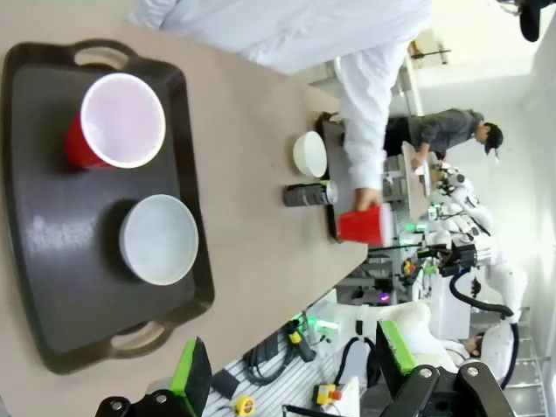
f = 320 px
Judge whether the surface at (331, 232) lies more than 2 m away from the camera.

No.

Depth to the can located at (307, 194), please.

66.9 cm.

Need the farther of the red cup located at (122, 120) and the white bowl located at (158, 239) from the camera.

The white bowl.

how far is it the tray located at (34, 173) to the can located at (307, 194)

51.3 cm.

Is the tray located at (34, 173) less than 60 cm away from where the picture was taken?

Yes.

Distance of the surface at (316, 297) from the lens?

82.0 cm.

